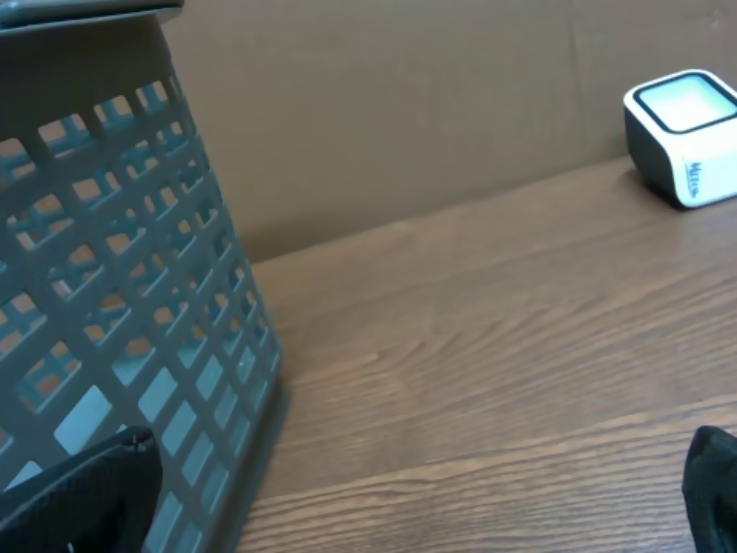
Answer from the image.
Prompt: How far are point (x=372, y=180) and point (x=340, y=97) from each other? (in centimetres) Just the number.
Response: 10.3

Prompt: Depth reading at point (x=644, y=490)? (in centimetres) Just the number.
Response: 23.4

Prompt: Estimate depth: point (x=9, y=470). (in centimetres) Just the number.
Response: 16.8

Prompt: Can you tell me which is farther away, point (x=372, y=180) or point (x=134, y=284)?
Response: point (x=372, y=180)

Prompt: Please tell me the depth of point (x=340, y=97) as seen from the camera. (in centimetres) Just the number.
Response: 57.1

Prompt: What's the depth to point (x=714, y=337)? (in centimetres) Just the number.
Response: 29.6

